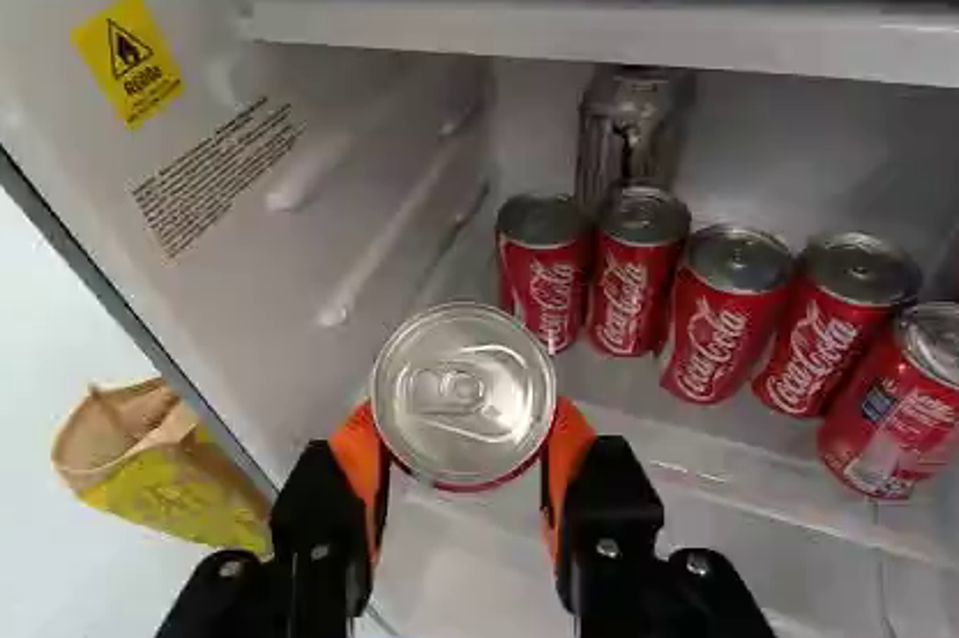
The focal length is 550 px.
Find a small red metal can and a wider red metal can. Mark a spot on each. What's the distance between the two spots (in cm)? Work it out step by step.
Small red metal can: at (542, 289), depth ≈ 33.0 cm
Wider red metal can: at (911, 415), depth ≈ 25.0 cm
Gap across the image ≈ 17.0 cm
Depth gap = 33.0 − 25.0 = 8.0 cm
Straight-line distance = √(gap across the image² + depth gap²) = √(17.0² + 8.0²) = 18.8 cm
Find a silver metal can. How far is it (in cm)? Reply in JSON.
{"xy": [628, 132], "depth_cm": 33.9}
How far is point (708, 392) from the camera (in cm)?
33.6
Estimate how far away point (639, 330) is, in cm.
35.2
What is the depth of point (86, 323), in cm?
102.6
